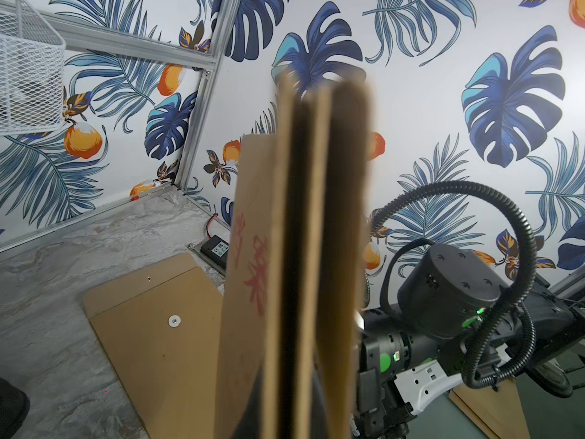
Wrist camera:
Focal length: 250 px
depth from camera for the point at [39, 109] Answer: 0.288m
Less than 1m from the camera: is that where the point at [489, 179] is? Answer: yes
how far between the point at [489, 179] and the point at [74, 35] Answer: 0.822m
